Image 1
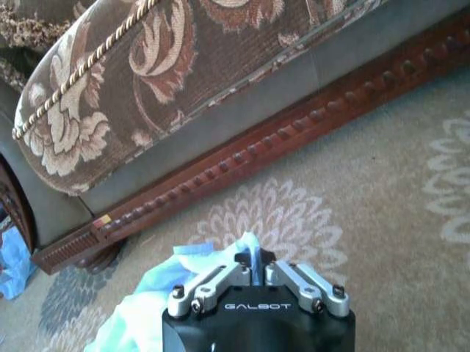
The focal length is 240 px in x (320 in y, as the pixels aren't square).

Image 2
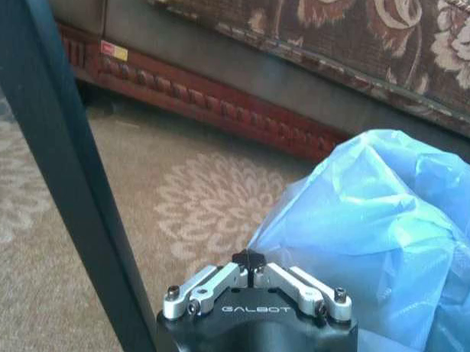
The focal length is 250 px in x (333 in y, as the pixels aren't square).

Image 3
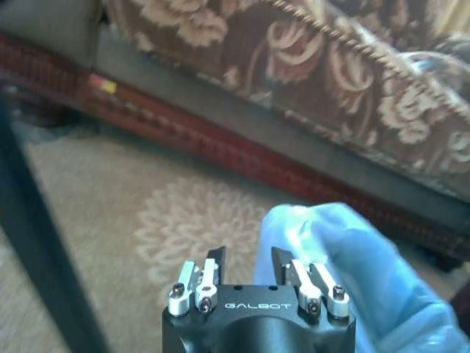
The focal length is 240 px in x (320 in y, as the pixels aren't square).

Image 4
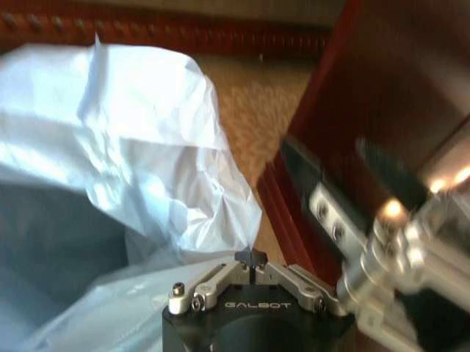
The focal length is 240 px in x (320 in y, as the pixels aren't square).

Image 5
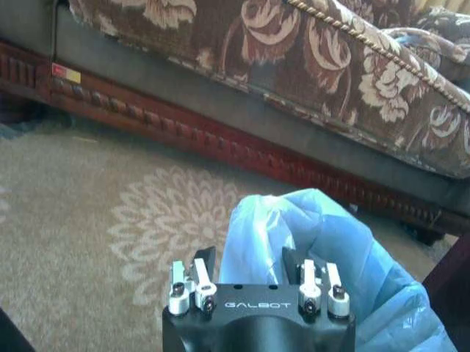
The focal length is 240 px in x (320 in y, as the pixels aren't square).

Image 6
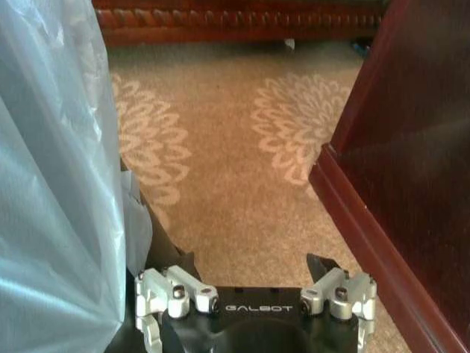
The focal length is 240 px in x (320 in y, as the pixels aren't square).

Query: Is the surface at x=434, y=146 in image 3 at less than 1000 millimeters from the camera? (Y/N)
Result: Y
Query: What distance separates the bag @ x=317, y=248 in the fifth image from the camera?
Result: around 313 millimeters
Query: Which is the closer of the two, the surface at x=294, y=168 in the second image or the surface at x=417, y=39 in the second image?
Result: the surface at x=417, y=39 in the second image
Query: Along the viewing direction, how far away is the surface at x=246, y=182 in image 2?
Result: around 654 millimeters
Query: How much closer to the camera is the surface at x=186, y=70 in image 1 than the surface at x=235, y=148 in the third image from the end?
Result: 255 millimeters
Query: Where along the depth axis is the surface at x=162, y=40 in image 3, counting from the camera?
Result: around 494 millimeters
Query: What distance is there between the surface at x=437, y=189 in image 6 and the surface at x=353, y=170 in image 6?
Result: around 128 millimeters
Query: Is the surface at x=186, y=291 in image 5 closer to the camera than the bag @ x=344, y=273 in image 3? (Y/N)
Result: Y
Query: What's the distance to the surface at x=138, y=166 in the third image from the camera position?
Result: around 683 millimeters
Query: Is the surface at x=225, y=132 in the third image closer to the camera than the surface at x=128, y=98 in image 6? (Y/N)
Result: N
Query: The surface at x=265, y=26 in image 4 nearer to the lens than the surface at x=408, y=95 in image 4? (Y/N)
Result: N
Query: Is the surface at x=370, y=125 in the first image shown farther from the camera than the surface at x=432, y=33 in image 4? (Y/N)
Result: Y
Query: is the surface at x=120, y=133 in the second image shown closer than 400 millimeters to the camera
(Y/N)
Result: N
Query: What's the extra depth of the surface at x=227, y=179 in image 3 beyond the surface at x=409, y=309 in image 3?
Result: around 524 millimeters
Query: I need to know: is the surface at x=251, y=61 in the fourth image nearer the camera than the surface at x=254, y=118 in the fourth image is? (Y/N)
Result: N
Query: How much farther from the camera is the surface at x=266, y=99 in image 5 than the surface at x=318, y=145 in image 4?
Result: 120 millimeters
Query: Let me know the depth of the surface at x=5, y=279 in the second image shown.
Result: around 309 millimeters
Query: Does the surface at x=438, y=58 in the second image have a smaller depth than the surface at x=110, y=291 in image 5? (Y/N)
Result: N
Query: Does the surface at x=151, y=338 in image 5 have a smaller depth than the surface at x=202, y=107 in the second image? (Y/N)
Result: Y
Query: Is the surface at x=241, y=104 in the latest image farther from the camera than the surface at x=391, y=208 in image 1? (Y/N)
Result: Y
